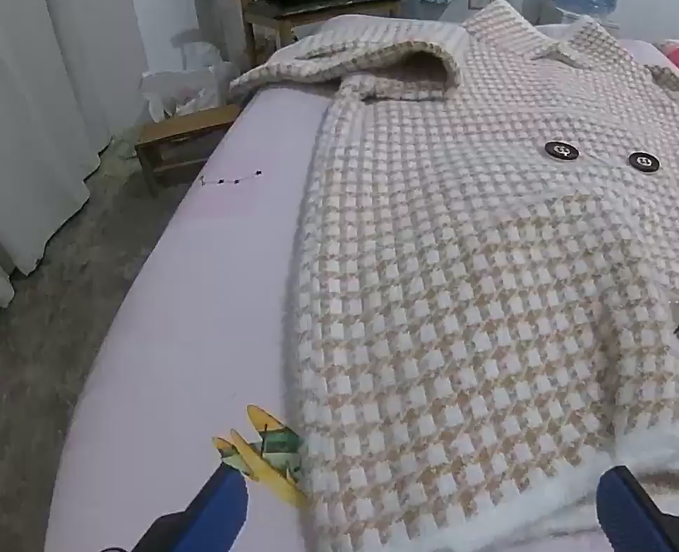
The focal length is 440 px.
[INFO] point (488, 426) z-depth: 16 centimetres.
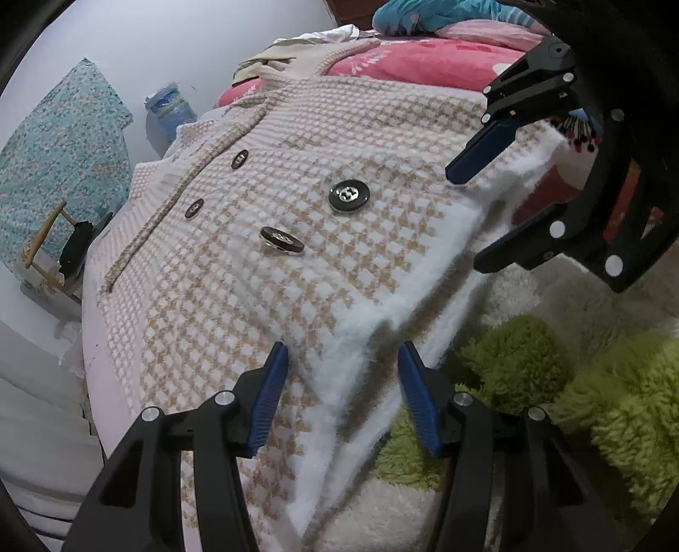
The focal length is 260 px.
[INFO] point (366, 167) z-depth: 17 centimetres.
